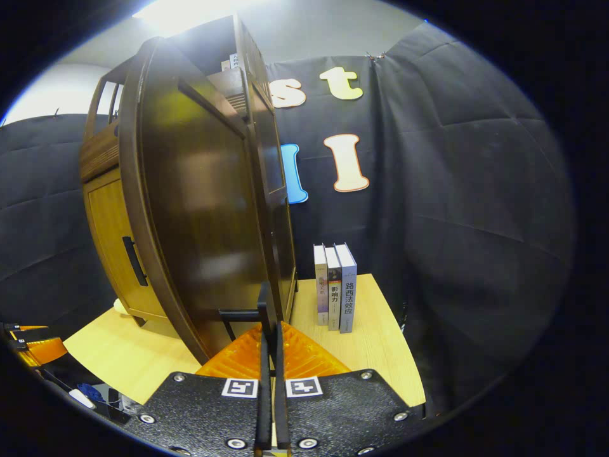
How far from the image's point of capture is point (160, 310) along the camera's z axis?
0.381 meters

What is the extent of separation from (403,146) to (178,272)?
0.969m

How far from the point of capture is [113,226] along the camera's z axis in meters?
0.304

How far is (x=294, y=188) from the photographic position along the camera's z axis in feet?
2.606

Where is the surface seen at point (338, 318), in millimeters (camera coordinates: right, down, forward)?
(88, 239, 435)

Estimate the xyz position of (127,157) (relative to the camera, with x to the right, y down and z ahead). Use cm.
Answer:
(-8.9, -4.4, 6.8)

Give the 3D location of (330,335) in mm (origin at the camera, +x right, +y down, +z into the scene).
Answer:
(75, 301, 442)

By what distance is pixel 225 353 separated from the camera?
8.8cm

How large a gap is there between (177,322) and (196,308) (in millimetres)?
18

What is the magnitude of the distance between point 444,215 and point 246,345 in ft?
2.556

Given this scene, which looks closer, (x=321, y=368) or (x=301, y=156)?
(x=321, y=368)

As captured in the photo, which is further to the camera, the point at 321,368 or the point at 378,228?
the point at 378,228

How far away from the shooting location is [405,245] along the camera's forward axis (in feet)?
2.756

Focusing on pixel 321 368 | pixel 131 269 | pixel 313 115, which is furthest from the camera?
pixel 313 115

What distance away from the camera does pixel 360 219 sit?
86.7 cm

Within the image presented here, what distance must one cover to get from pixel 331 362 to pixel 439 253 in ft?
2.495

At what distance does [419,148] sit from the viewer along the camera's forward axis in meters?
0.689

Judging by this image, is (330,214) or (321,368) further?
(330,214)

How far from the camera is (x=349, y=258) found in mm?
432

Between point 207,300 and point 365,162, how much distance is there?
0.891m

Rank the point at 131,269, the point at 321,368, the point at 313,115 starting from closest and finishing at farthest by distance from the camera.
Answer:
1. the point at 321,368
2. the point at 131,269
3. the point at 313,115

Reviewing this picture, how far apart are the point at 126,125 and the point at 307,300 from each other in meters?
0.634

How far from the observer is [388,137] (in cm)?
82.9
